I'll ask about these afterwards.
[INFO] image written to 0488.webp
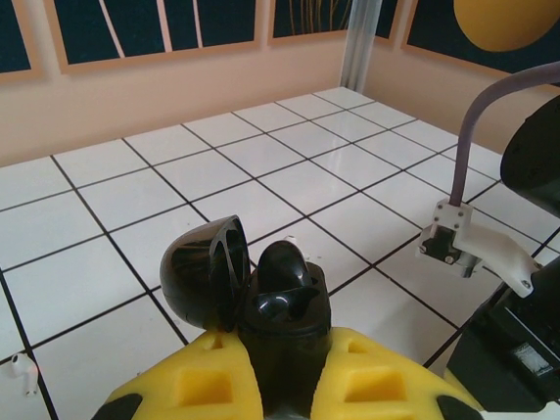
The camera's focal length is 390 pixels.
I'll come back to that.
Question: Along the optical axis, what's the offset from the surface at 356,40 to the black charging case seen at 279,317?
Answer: My estimate is -0.737 m.

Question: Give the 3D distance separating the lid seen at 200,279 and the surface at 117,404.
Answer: I'd say 0.026 m.

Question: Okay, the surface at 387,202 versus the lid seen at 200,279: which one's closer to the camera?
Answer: The lid seen at 200,279 is in front.

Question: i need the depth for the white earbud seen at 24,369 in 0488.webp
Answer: The white earbud seen at 24,369 in 0488.webp sits about 0.276 m away.

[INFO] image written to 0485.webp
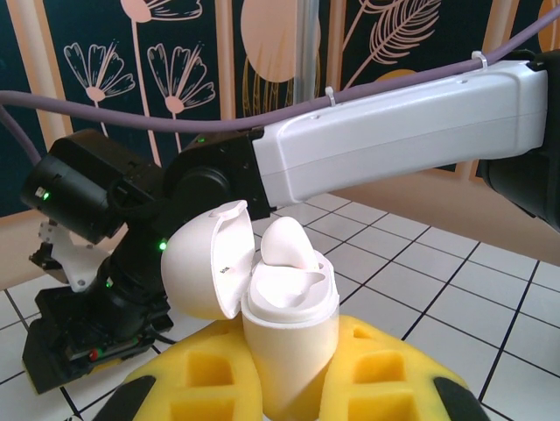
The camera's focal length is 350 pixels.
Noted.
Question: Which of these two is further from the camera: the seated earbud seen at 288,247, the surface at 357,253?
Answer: The surface at 357,253 lies farther out.

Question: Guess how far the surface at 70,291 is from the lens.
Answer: It's roughly 0.284 m from the lens.

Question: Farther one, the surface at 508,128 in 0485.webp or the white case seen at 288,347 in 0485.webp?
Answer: The surface at 508,128 in 0485.webp is further.

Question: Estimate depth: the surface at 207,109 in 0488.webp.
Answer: That's 0.670 m.

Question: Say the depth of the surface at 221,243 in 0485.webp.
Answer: Looks like 0.079 m.

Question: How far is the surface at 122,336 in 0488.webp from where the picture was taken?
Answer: I'd say 0.310 m.

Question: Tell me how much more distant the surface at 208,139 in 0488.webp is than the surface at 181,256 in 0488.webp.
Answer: By about 0.514 m.

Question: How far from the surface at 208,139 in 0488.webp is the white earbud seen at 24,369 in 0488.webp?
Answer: Best guess: 0.400 m.

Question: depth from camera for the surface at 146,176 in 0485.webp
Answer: It's roughly 0.252 m from the lens.

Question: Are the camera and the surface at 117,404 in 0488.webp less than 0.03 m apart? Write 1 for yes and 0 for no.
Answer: 0

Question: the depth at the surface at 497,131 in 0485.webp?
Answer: That's 0.212 m.

